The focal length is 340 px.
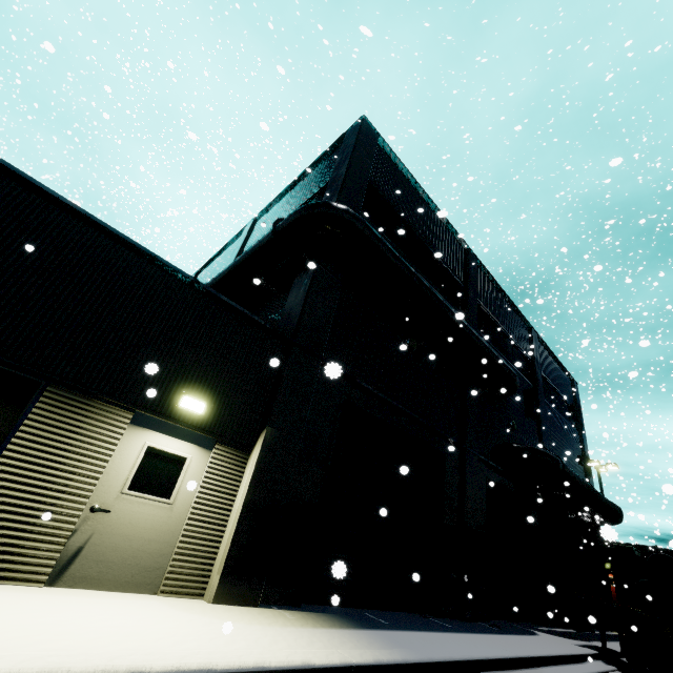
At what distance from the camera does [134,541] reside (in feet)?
16.7

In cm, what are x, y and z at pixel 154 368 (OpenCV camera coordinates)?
(-249, 44, 459)

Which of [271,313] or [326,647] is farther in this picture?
[271,313]

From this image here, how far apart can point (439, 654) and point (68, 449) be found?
6559mm

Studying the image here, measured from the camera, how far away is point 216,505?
19.6 ft

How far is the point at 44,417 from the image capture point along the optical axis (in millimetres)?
4703

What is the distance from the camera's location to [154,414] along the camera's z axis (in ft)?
18.5

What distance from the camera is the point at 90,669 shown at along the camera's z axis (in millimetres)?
2670

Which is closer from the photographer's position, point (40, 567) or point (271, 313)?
point (40, 567)

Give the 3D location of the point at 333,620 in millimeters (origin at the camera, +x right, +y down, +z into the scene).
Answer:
(-48, 5211, 6164)

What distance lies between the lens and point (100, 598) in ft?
14.5

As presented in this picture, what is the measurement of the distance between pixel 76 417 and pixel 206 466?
7.15ft

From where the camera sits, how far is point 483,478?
1275 centimetres

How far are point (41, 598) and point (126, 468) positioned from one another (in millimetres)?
1668

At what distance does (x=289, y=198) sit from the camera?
15.7 meters

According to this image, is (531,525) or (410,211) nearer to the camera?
(410,211)

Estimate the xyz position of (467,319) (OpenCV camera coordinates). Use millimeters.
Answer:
(5757, -763, 14797)

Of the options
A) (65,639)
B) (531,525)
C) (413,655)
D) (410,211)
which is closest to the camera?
(65,639)

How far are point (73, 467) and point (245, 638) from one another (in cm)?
329

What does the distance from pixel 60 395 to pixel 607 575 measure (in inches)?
1096

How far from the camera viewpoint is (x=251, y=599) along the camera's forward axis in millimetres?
5805

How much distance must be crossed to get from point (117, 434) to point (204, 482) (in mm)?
1658

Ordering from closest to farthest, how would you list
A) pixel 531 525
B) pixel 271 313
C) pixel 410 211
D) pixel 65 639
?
pixel 65 639 → pixel 271 313 → pixel 410 211 → pixel 531 525
